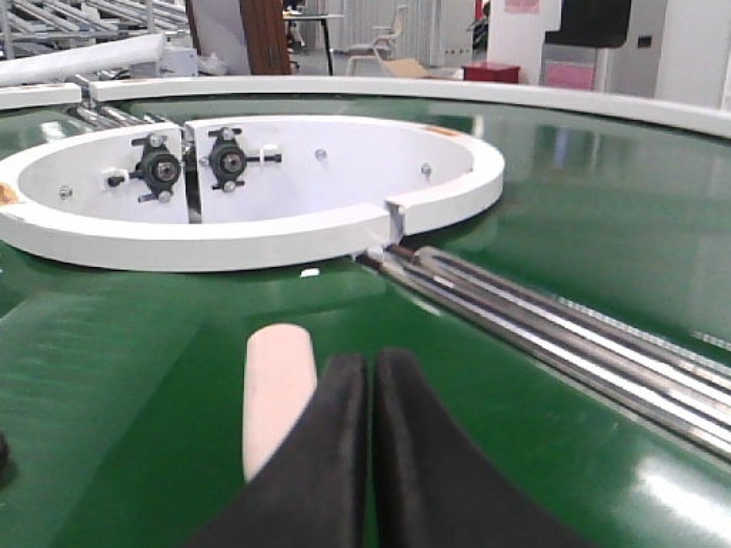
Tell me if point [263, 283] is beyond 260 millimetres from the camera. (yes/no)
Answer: Yes.
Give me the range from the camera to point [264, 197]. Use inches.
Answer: 46.8
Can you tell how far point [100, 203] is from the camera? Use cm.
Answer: 100.3
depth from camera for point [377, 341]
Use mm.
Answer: 539
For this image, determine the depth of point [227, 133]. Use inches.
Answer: 44.9
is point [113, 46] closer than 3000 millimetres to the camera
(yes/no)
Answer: Yes.
